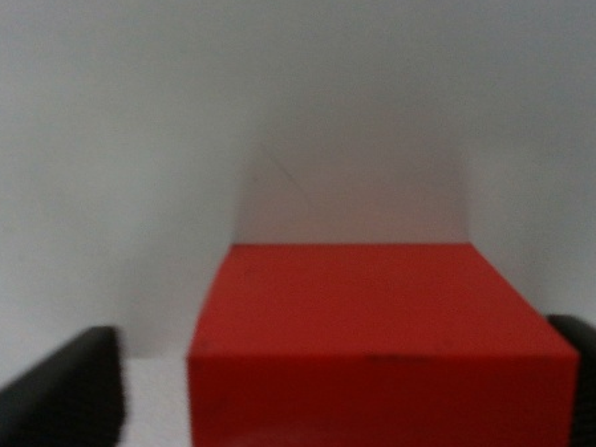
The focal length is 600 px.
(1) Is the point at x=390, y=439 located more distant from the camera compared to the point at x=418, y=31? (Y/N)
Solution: N
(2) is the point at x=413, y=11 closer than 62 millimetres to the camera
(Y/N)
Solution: N
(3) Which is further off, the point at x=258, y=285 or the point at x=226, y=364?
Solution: the point at x=258, y=285
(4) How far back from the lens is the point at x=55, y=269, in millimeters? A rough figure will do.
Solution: 125 millimetres
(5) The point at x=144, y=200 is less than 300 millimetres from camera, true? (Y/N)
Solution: Y
